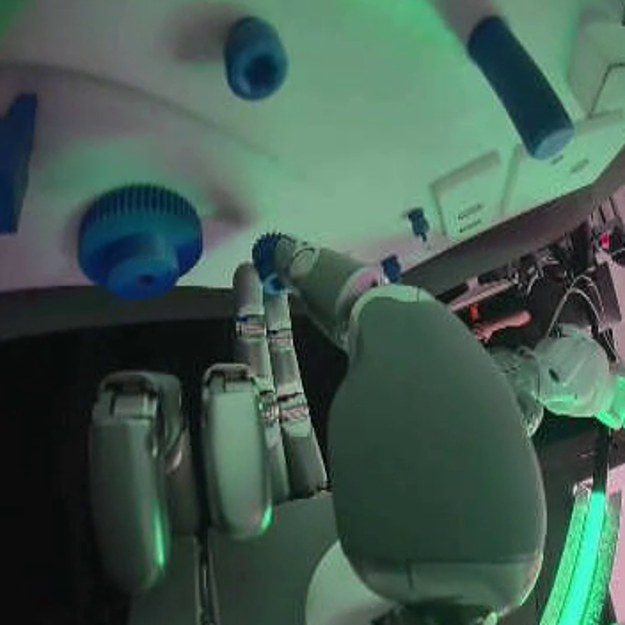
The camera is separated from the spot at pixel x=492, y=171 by 0.129 m.
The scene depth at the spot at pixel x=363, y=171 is 0.119 m.
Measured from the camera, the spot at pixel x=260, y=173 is 0.099 m away.
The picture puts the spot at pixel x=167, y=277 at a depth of 0.107 m.
